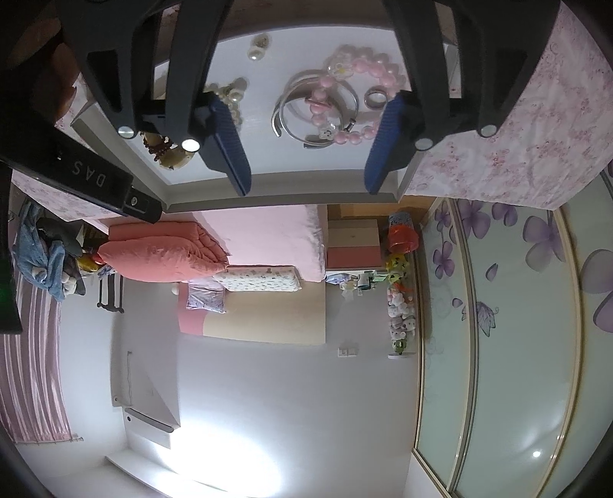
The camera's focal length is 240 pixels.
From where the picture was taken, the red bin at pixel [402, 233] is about 6 feet away.
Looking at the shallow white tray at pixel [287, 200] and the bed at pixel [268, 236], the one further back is the bed.
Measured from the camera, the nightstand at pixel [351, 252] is 6 feet away.
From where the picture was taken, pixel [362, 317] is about 7 feet away.
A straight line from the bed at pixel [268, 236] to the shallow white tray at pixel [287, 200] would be 3 feet long.
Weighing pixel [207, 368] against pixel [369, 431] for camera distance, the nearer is pixel [369, 431].
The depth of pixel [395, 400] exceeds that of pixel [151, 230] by 2 feet.
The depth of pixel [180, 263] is 3 feet.
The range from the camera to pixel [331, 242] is 6 feet.
